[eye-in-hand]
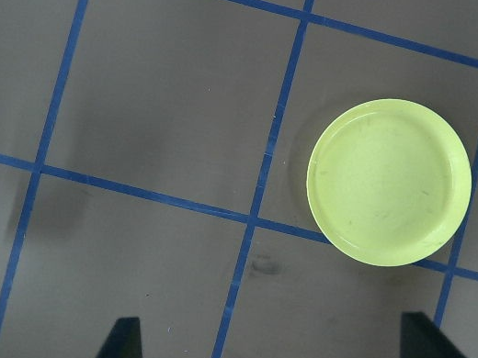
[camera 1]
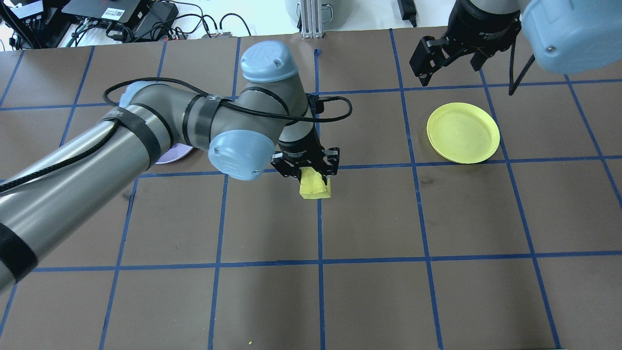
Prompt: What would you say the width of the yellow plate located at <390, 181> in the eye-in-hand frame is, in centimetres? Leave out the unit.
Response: 18.4

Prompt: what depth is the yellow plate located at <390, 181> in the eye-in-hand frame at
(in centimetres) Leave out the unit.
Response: 48.0

